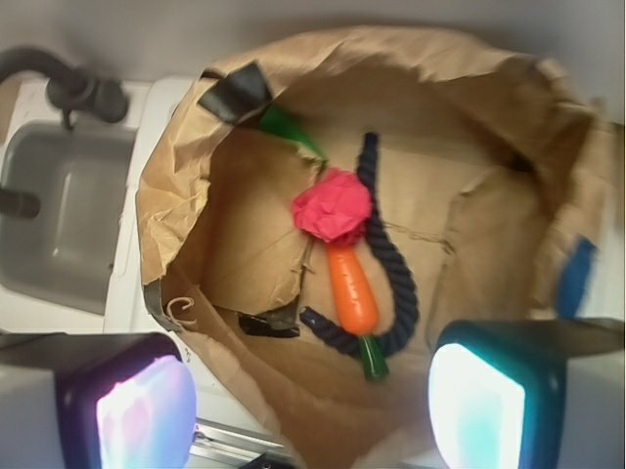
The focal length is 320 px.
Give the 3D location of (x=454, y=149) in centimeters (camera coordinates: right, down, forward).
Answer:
(12.3, -7.1, 24.8)

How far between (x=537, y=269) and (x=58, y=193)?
448mm

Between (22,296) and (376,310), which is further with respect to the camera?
(22,296)

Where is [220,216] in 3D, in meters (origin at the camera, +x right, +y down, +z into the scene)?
(-0.063, -0.019, 0.265)

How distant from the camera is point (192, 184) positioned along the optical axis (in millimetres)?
171

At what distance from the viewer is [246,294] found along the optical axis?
0.832 ft

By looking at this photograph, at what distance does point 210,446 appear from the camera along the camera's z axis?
258 mm

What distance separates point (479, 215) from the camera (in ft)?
0.787

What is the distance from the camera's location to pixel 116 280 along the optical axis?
0.894 ft

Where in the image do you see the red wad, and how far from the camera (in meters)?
[334,207], 0.197 meters

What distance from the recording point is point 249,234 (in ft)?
0.853

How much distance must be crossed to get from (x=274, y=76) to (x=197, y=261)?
0.488ft

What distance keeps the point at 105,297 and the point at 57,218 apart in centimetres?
13.3

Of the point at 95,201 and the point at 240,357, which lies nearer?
the point at 240,357

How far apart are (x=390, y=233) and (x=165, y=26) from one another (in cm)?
22.5

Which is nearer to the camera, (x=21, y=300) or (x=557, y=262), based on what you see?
(x=557, y=262)

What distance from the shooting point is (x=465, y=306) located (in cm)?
23.8

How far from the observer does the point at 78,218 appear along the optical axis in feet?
1.162
